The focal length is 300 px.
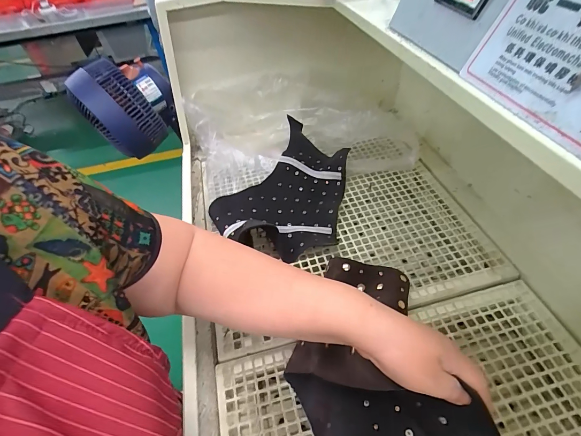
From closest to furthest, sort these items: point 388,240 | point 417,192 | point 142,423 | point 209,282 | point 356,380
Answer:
1. point 142,423
2. point 209,282
3. point 356,380
4. point 388,240
5. point 417,192

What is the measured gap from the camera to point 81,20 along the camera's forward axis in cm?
188.9

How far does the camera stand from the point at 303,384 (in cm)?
36.5

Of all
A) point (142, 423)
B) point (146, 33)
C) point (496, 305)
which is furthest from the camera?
point (146, 33)

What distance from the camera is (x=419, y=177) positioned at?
59.2 centimetres

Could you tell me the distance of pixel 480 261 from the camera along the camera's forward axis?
460 mm

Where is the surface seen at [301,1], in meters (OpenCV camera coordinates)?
(0.016, -0.314, 0.439)

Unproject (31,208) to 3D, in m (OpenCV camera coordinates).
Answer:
(-0.146, -0.005, 0.170)

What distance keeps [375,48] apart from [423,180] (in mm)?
262

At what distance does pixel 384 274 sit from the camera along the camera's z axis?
41.2 centimetres

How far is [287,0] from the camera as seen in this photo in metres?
0.461

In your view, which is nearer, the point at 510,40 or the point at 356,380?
the point at 510,40

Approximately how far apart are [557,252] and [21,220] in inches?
23.12

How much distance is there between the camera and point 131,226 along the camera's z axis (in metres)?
0.238

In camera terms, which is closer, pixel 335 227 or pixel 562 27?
pixel 562 27

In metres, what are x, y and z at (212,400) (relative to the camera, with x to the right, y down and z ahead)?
(-0.095, 0.223, 0.370)

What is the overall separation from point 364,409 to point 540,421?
18.4 cm

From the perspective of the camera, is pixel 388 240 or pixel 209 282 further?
pixel 388 240

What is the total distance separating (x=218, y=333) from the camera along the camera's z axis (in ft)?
1.375

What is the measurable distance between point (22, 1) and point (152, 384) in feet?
8.722

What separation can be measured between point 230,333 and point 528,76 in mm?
410

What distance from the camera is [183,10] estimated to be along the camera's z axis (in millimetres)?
498

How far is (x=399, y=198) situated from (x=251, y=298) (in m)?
0.383
